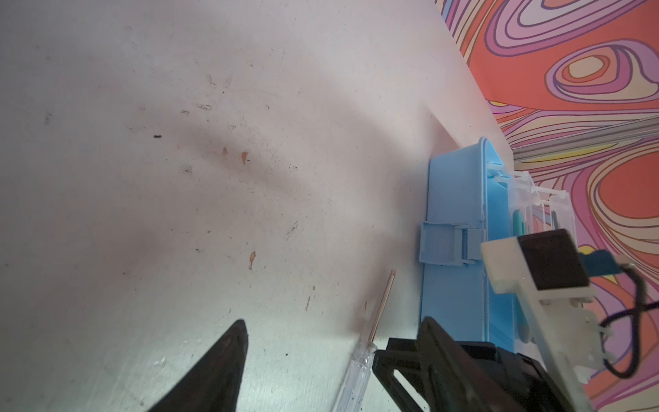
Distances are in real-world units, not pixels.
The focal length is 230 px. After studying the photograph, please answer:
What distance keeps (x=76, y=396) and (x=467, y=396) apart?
15.2cm

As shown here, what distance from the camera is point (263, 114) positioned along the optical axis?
167 millimetres

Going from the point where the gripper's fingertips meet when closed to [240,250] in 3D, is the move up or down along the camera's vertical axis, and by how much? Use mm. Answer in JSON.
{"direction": "up", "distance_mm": 22}

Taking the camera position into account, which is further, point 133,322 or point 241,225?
point 241,225

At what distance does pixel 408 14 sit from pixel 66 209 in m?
0.422

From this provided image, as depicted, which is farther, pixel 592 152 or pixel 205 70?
pixel 592 152

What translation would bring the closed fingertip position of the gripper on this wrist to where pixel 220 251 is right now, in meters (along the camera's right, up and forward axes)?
(-0.067, 0.023, 0.046)

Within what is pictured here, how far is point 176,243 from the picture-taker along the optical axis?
0.411 feet

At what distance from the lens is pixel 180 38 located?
0.447ft

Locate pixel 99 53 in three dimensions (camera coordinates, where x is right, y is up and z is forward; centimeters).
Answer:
(-11.4, 6.8, 11.2)

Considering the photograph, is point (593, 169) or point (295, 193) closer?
point (295, 193)

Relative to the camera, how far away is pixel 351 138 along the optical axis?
22.9cm

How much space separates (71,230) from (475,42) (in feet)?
2.237

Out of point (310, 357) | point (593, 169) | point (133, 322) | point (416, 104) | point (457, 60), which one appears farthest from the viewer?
point (593, 169)

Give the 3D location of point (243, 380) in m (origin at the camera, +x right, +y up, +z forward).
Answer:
(-0.055, -0.102, 0.142)

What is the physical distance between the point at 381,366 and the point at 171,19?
248 mm

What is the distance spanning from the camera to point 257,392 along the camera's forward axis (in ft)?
0.480

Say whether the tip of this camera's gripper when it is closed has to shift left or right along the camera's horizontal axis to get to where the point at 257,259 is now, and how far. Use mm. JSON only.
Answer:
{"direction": "left", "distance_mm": 49}

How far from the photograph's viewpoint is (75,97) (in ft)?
0.346

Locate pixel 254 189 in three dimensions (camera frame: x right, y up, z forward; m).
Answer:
(-0.053, 0.008, 0.157)

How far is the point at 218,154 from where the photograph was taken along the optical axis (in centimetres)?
14.4

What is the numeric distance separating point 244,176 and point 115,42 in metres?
0.087

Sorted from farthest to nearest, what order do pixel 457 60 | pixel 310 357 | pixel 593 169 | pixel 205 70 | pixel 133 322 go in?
pixel 593 169
pixel 457 60
pixel 310 357
pixel 205 70
pixel 133 322

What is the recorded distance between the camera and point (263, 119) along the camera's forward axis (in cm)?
16.7

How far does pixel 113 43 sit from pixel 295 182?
0.120 meters

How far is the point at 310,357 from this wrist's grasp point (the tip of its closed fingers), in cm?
10.1

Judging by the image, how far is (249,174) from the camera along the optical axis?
156mm
